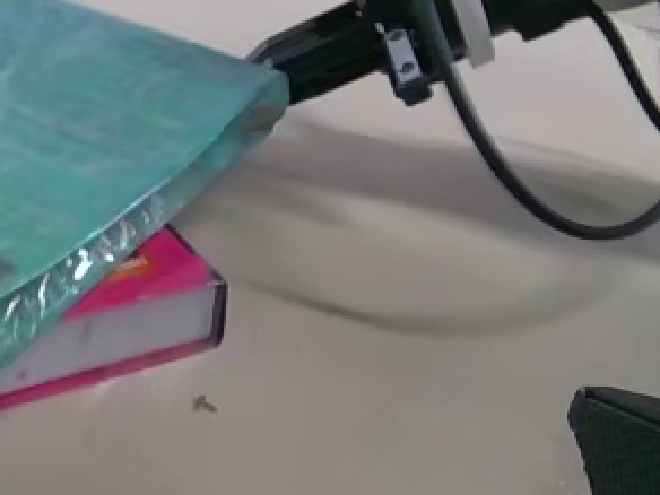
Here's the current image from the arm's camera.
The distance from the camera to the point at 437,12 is 34.4 cm.
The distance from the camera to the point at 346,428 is 26.3 cm.
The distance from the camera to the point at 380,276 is 33.2 cm.
